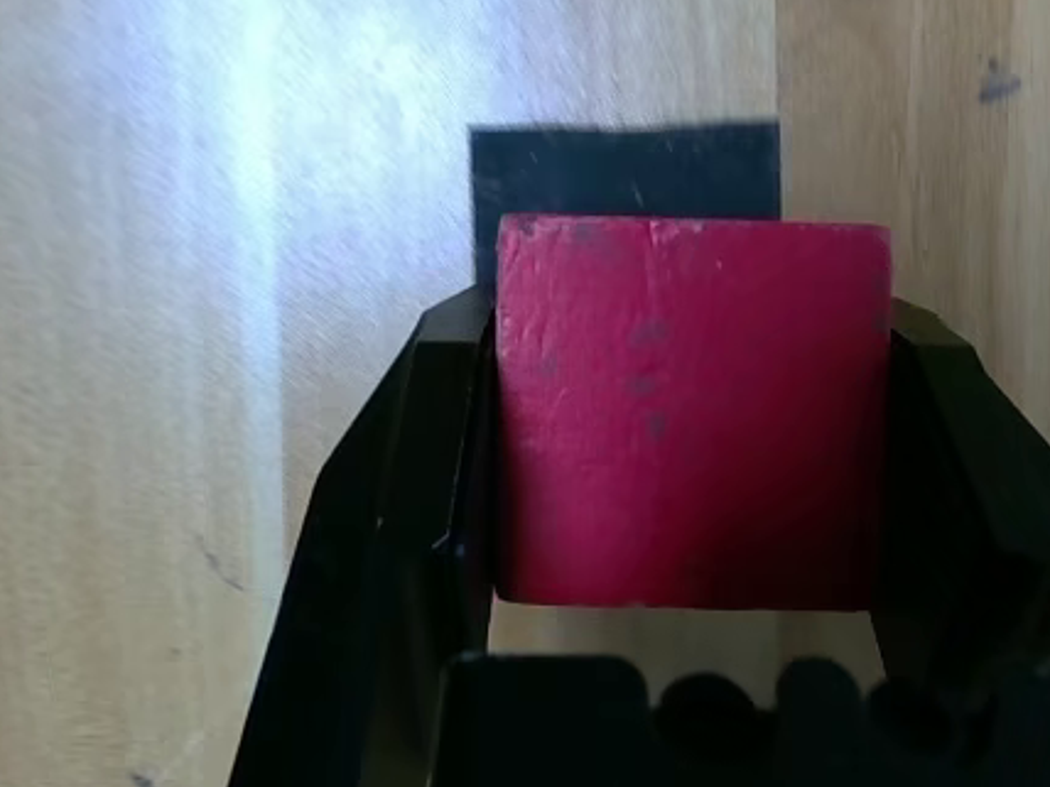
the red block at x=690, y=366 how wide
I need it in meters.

0.041

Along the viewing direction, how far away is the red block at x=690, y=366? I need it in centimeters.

10.4

